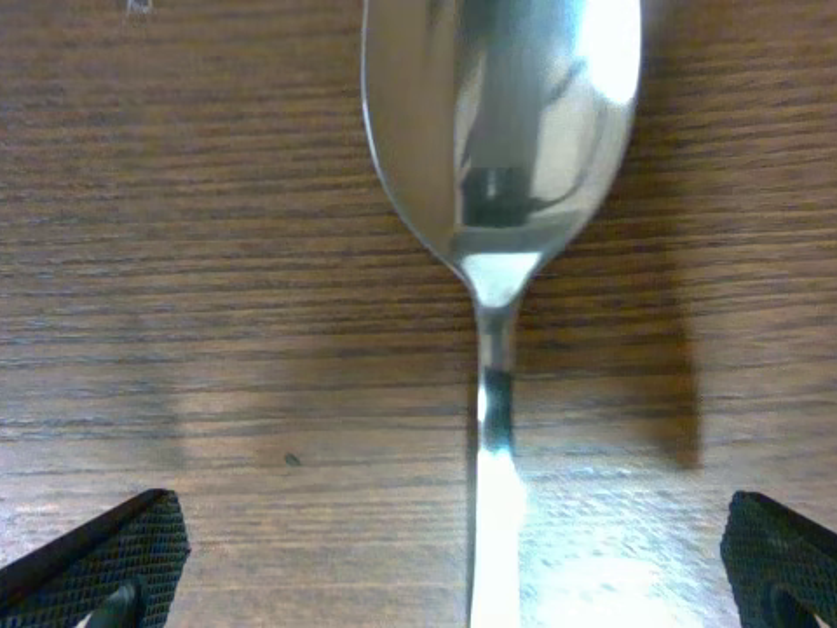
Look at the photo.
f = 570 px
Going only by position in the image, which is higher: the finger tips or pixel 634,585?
the finger tips
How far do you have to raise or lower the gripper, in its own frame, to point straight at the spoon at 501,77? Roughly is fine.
68 millimeters up
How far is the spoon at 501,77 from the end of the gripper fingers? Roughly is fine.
around 70 millimeters
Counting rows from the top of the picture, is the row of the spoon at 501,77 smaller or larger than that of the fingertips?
smaller
